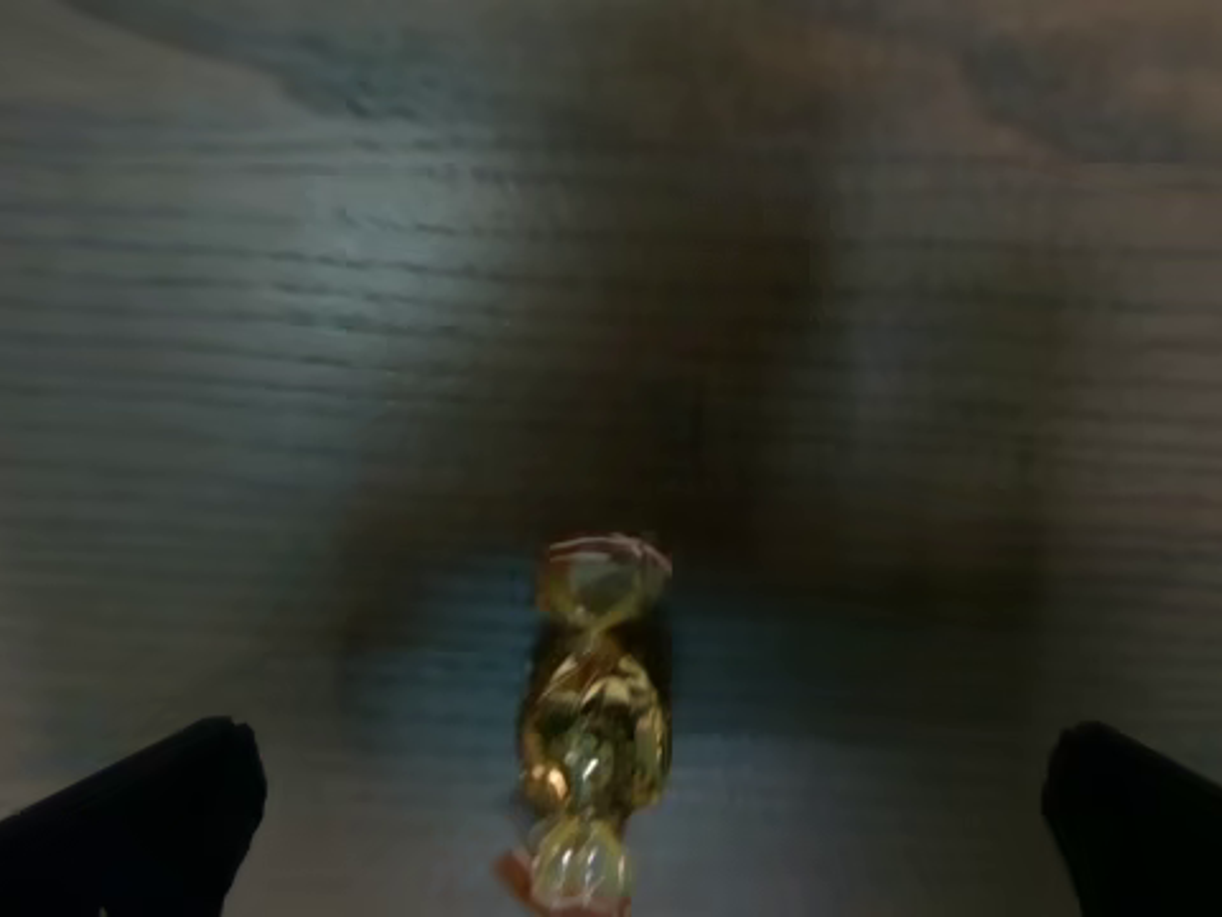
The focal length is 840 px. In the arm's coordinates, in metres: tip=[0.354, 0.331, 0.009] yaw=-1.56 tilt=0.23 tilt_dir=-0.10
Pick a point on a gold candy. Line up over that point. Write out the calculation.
Gold candy: pixel (591, 727)
Spot straight below the gripper: (668, 655)
Error right in the image ≈ -0.010 m
Error up in the image ≈ -0.006 m
Image right, in the arm's axes = (cos(yaw), sin(yaw)) = (cos(-1.56), sin(-1.56)) = (0.011, -1.000)
Image up, in the arm's axes = (-sin(yaw), cos(yaw)) = (1.000, 0.011)
Move = error right × image right + error up × image up = -0.010 × (0.011, -1.000) + (-0.006) × (1.000, 0.011) = (-0.006, 0.010) m
Goal = tip + move = (0.354, 0.331) + (-0.006, 0.010) = (0.348, 0.341) m
Length of the move = √((-0.006)² + 0.010²) = 0.012 m
Lined up before the move (within 0.02 m)? 0.012 < 0.02, so yes
